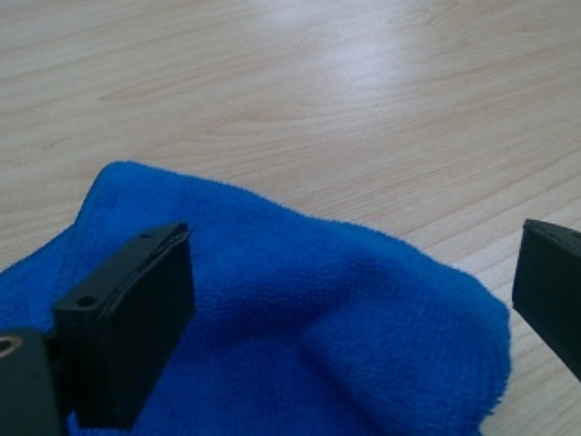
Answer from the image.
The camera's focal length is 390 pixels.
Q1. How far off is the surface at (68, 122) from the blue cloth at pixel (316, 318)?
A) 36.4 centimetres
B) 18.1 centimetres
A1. B)

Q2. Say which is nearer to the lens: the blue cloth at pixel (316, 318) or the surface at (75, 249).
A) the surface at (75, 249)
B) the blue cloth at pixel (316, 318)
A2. B)

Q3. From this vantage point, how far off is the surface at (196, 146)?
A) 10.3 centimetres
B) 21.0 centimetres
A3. B)

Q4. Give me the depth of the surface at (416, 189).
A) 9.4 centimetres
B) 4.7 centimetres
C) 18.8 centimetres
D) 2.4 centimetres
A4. C)

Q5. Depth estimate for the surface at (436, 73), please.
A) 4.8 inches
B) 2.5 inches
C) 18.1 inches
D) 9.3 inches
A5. D)

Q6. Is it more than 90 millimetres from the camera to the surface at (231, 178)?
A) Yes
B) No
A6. A)

